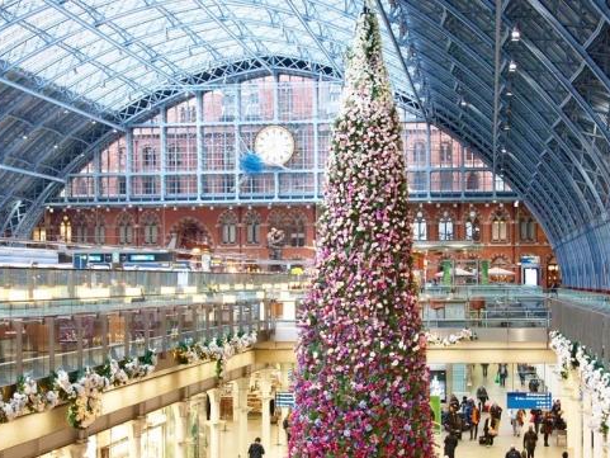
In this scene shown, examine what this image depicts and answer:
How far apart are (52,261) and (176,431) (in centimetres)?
2188

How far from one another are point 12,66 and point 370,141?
2074 inches

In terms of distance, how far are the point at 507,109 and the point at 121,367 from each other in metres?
32.0

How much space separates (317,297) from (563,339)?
14.5 meters

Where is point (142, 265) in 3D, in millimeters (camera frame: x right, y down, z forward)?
(-8589, 1946, 60094)

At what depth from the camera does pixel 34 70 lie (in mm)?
71375

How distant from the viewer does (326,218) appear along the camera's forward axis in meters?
17.1

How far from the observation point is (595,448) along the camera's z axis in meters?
26.8

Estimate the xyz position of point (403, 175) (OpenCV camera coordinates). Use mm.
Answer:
(1496, -805, 17172)

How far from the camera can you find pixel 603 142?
1778 inches

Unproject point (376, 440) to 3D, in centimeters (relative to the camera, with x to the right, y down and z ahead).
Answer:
(102, 306, 1639)

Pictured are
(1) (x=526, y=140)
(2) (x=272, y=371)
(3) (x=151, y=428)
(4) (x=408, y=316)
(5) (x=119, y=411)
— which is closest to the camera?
(4) (x=408, y=316)

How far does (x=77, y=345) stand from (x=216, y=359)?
421 inches

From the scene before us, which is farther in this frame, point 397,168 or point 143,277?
point 143,277

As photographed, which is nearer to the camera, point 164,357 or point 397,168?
point 397,168

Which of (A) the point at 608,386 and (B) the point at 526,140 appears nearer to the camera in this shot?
(A) the point at 608,386

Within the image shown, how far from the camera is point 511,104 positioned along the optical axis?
1971 inches

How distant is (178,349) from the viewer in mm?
26609

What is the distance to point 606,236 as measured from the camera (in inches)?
2135

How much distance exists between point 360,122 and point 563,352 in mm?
13564

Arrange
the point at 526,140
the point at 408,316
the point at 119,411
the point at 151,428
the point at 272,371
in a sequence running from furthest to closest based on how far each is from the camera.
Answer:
1. the point at 526,140
2. the point at 272,371
3. the point at 151,428
4. the point at 119,411
5. the point at 408,316

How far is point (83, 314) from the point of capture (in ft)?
66.0

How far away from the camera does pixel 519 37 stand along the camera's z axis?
3297cm
